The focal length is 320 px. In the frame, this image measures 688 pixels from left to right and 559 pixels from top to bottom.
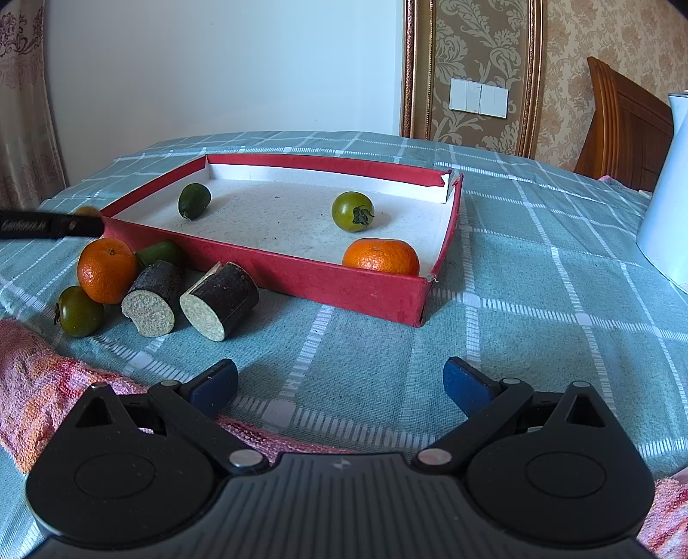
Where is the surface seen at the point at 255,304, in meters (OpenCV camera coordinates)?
(-0.050, 0.010, 0.181)

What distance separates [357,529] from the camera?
39 mm

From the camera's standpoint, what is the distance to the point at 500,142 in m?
0.773

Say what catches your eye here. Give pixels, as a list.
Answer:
- brown fruit [86, 211]
- white jug [669, 189]

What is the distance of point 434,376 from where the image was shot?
15.4cm

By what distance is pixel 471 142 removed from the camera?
779 millimetres

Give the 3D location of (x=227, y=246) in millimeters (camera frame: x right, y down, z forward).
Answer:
(-70, -25, 188)

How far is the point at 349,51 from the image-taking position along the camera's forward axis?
711 millimetres

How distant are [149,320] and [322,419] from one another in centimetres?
11.7

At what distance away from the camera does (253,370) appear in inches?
6.19

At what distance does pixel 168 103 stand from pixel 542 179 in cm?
100.4

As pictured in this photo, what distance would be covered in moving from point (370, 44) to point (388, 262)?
0.835m

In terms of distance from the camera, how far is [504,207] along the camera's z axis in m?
0.327

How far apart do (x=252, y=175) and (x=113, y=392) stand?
0.348m

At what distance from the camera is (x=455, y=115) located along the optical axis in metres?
0.736

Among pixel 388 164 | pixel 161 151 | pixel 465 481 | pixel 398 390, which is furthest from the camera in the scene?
pixel 161 151

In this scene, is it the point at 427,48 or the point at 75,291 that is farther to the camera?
the point at 427,48

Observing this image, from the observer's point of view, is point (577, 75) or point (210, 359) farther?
point (577, 75)
